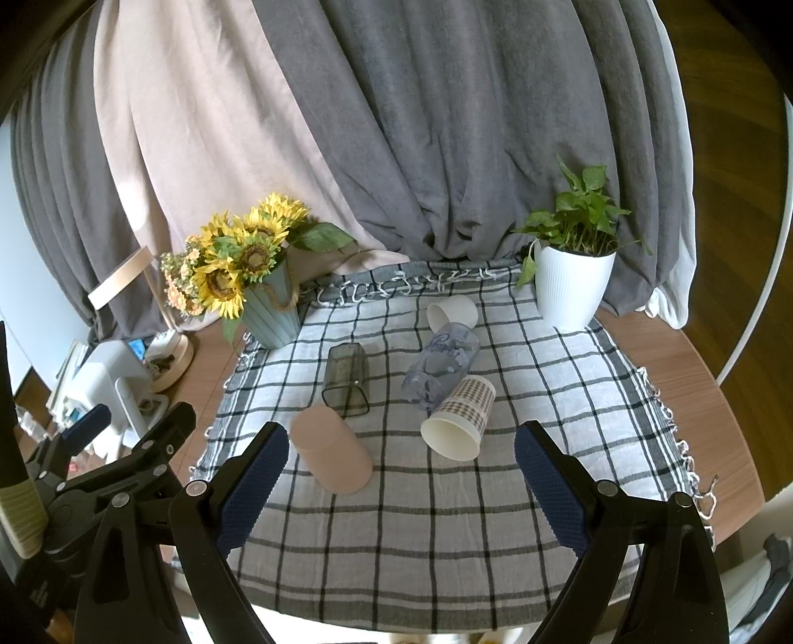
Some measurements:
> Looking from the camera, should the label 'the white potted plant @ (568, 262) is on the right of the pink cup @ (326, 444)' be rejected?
no
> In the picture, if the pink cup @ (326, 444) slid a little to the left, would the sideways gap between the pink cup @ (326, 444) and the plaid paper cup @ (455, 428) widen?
yes
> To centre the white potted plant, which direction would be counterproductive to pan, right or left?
left
